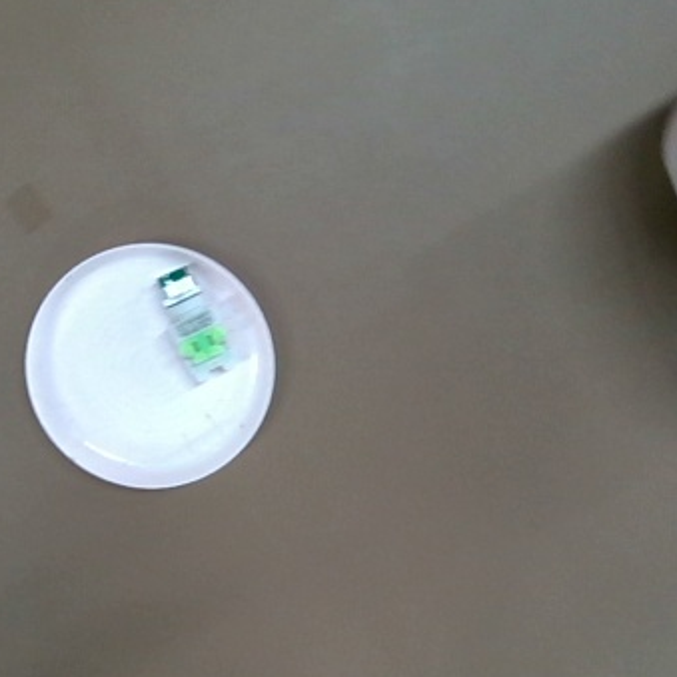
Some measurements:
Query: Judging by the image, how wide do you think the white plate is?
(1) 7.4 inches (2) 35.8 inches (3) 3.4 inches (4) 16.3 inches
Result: 1
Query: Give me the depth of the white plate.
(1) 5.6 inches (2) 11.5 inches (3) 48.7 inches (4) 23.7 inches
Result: 4
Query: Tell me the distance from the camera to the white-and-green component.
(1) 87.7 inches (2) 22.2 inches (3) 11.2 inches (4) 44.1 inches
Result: 2
